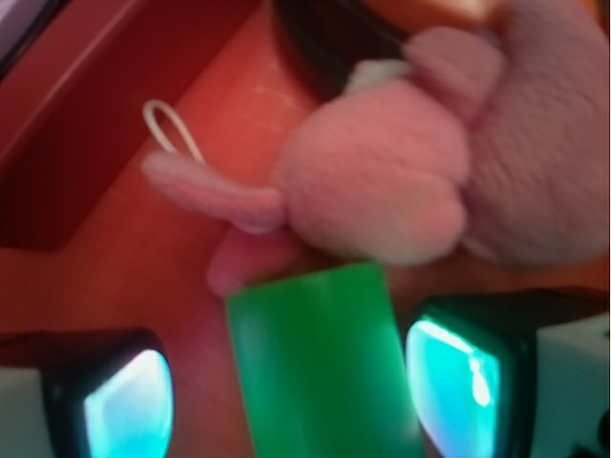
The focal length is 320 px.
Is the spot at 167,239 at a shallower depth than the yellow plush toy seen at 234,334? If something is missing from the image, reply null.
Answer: null
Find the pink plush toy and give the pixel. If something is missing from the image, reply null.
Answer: 401,182
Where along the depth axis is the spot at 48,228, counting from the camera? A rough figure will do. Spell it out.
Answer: three inches
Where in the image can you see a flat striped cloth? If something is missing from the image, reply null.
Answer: null
